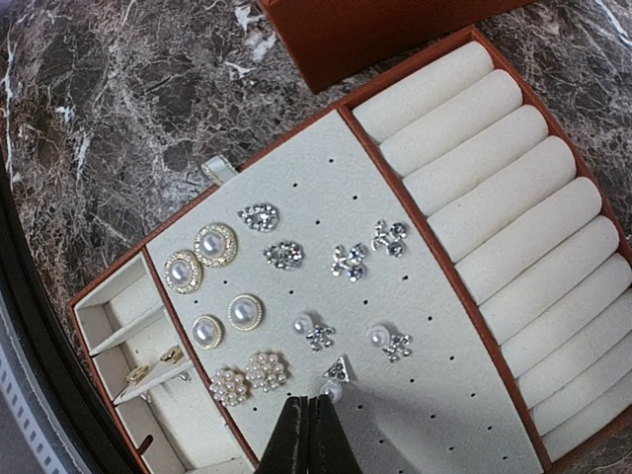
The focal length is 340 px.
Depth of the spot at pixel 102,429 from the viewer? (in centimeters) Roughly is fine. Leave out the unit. 15
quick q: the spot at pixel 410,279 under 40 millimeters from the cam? no
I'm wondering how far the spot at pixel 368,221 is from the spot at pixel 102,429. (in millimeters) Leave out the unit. 186
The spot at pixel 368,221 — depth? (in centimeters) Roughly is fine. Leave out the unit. 10
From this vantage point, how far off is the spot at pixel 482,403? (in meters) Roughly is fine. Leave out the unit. 0.09
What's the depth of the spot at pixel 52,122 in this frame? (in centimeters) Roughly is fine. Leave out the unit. 18
